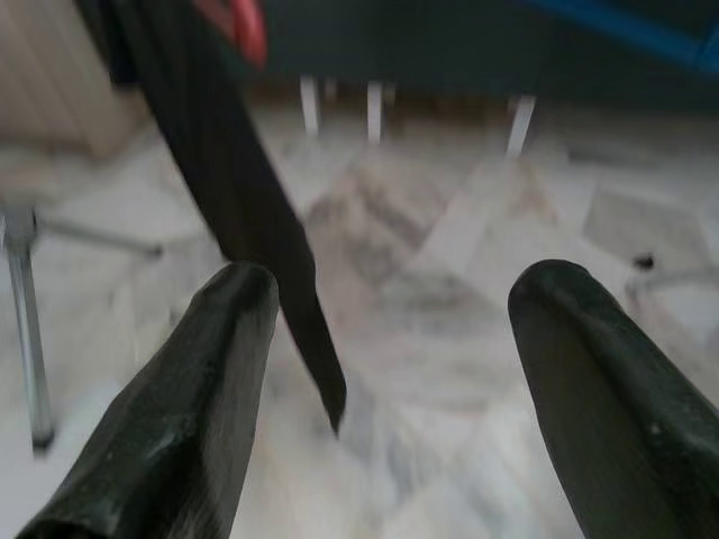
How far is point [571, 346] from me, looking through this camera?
77 mm
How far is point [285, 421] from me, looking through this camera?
764 mm
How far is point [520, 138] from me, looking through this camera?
1207 mm
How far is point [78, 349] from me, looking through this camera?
859 mm
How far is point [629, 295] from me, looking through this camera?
913 mm
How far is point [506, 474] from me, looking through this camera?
699 mm
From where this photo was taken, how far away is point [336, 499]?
679 mm
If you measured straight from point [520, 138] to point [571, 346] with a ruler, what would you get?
1249 mm
